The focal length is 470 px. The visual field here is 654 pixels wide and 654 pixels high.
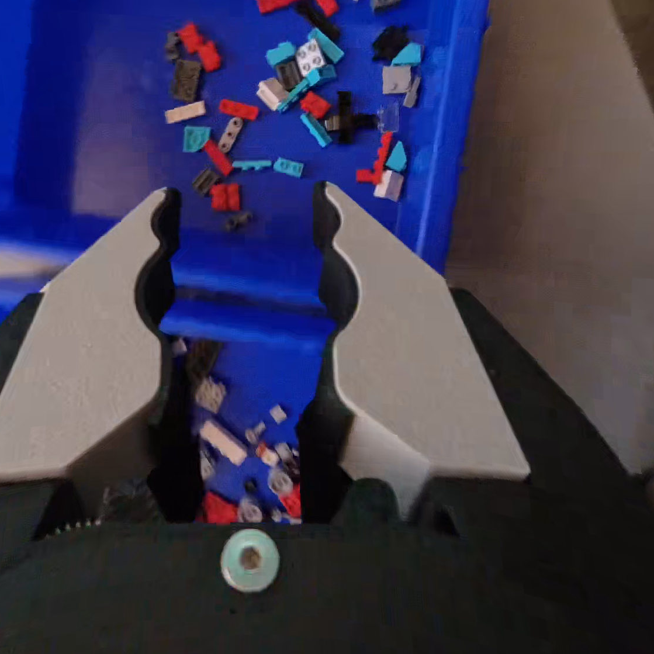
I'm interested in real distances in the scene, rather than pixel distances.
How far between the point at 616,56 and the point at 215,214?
25.5cm

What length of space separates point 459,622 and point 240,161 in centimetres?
26.5

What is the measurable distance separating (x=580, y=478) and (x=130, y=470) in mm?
62

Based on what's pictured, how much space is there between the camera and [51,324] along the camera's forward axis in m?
0.080

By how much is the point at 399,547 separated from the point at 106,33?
13.05 inches

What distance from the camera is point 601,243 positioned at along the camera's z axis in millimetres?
308

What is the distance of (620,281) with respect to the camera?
12.34 inches

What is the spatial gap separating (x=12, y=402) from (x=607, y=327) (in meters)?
0.329

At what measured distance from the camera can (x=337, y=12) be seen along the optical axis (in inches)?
10.45

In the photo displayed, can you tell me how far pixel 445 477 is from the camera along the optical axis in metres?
0.070

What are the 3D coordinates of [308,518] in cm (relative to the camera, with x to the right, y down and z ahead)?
(-1.6, 11.6, 32.5)

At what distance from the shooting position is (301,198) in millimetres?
290

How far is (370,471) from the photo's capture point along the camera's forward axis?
0.076 meters

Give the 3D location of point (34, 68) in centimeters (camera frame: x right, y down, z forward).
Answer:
(-19.6, -17.3, 26.3)

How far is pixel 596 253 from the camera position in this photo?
309mm

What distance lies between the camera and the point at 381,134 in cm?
28.0

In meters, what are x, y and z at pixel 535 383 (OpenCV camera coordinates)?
(0.032, 0.008, 0.084)
